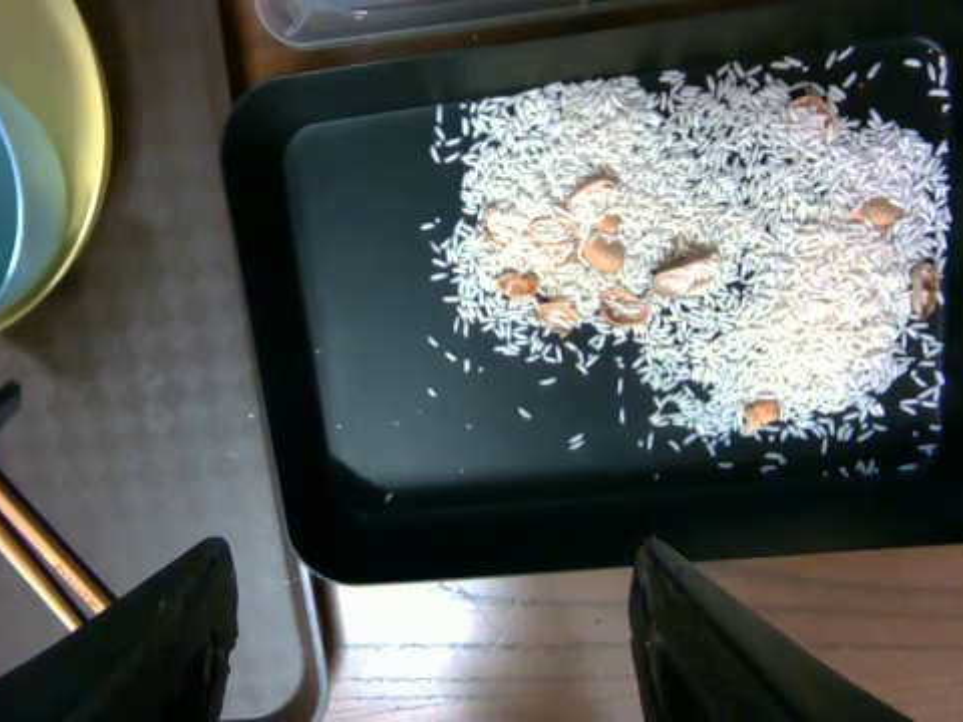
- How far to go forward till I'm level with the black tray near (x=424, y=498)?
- Roughly 160 mm
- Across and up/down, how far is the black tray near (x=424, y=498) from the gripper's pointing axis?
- 1 mm left; 102 mm down
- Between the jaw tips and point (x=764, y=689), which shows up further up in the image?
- The jaw tips
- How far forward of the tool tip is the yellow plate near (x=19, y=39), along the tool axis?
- Roughly 208 mm
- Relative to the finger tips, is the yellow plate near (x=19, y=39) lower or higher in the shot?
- Higher
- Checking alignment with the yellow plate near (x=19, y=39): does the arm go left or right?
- Left
